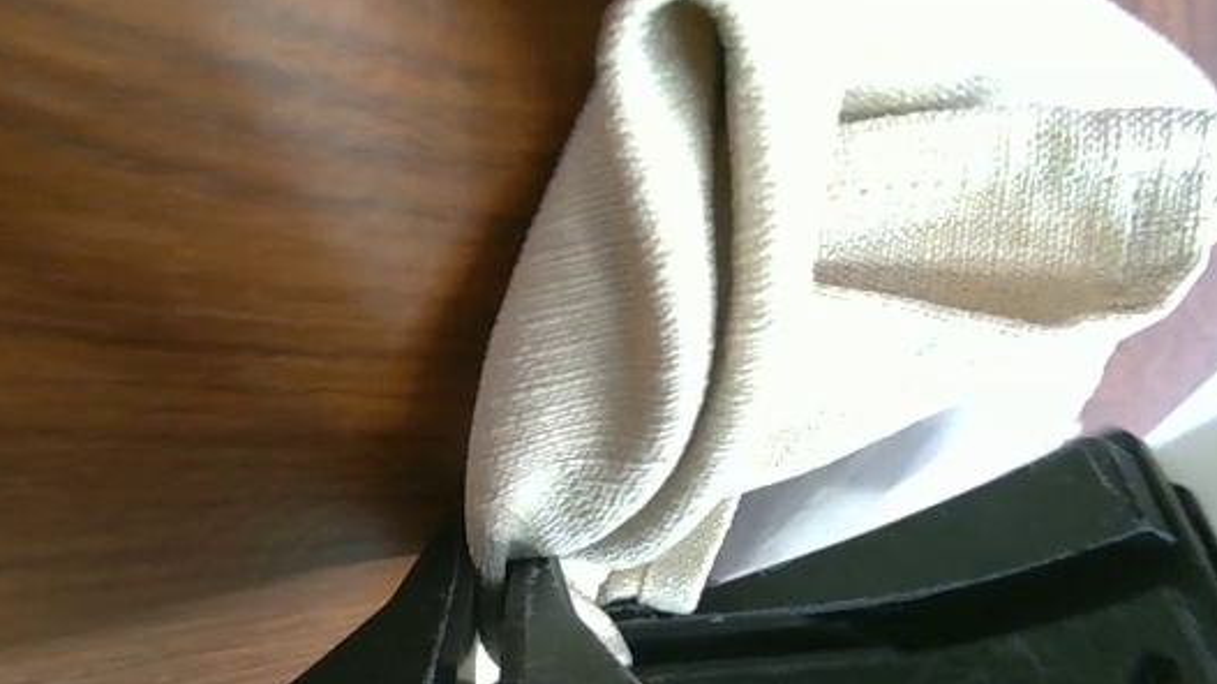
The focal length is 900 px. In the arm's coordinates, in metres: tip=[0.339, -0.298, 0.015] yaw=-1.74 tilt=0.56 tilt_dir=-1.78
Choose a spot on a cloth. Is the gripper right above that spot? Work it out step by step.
Cloth: pixel (883, 174)
Going straight down, the gripper lands at: (474, 517)
Gap right in the picture ≈ 0.056 m
Gap up in the picture ≈ 0.058 m
Picture right, in the arm's axes = (cos(yaw), sin(yaw)) = (cos(-1.74), sin(-1.74)) = (-0.168, -0.986)
Picture up, in the arm's axes = (-sin(yaw), cos(yaw)) = (0.986, -0.168)
Move = gap right × picture right + gap up × picture up = 0.056 × (-0.168, -0.986) + 0.058 × (0.986, -0.168) = (0.048, -0.065) m
New position = tip + move = (0.339, -0.298) + (0.048, -0.065) = (0.387, -0.363) m
Distance to move = √(0.048² + (-0.065)²) = 0.081 m
Lined up (within 0.02 m)? 0.081 ≥ 0.02, so no
